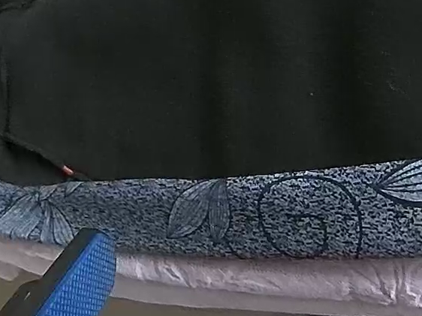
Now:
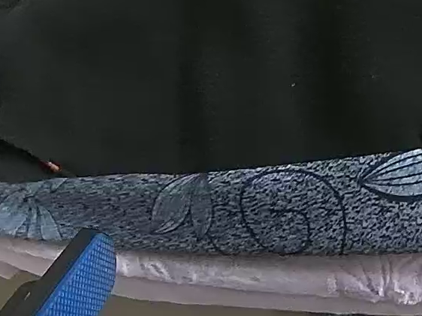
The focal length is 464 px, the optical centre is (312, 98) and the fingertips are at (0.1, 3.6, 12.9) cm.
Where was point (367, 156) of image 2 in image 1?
[383, 163]
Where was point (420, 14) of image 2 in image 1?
out of view
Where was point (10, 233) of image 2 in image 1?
[22, 236]
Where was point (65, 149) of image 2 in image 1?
[79, 153]
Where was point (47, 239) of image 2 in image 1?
[60, 243]
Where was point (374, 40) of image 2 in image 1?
[391, 52]
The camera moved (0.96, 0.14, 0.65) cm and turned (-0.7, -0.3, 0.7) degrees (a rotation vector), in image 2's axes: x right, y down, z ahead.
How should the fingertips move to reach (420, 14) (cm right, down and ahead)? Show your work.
Same point in image 1: out of view, so can't triangulate
Depth by eye ≈ 19.2 cm
Right of the camera ≈ 4.6 cm
Down from the camera ≈ -3.6 cm
From the fingertips = (right, down, depth) - fingertips = (4.6, -3.6, 19.2) - (0.1, 3.6, 12.9) = (4.5, -7.2, 6.3) cm
Between the fingers? no
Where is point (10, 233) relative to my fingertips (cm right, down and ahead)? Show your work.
Same point in image 1: (22, 236)
Lens distortion: too large to triangulate
Depth by eye ≈ 24.8 cm
Right of the camera ≈ -19.8 cm
Down from the camera ≈ 8.9 cm
From the fingertips = (right, down, depth) - fingertips = (-19.8, 8.9, 24.8) - (0.1, 3.6, 12.9) = (-19.9, 5.3, 11.9) cm
Between the fingers? no
